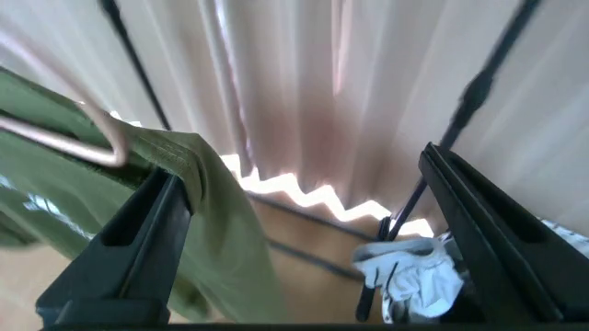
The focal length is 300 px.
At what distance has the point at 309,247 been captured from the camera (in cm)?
111.7

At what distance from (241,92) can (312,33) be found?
1.032ft

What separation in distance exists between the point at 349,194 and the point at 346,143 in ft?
0.91

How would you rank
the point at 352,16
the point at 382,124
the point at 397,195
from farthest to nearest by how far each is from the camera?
the point at 397,195 → the point at 382,124 → the point at 352,16

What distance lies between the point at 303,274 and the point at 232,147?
0.55m

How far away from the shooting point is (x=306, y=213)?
1.19 m

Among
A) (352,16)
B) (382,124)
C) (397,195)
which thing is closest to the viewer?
(352,16)

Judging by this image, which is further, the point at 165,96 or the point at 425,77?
the point at 165,96

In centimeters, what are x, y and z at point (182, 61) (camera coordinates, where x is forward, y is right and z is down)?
(85.0, -31.7, -30.5)

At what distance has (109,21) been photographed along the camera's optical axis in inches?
31.37

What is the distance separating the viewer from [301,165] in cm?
114.1

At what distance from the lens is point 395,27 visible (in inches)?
24.56

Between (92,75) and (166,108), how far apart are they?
0.27 m

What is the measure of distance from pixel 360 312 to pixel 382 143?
21.64 inches

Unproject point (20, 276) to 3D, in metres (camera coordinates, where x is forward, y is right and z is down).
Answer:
(1.097, -1.021, 0.411)

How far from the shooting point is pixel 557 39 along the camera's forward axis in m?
0.55

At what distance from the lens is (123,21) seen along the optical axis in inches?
31.73

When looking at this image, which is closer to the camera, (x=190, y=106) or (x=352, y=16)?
(x=352, y=16)

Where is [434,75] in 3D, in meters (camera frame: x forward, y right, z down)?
(0.674, 0.325, -0.208)

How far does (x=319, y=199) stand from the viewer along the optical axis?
1214 millimetres

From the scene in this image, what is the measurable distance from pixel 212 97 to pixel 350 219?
68.4 cm

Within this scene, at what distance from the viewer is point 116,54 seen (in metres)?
0.94

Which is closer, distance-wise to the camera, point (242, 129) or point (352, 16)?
point (352, 16)
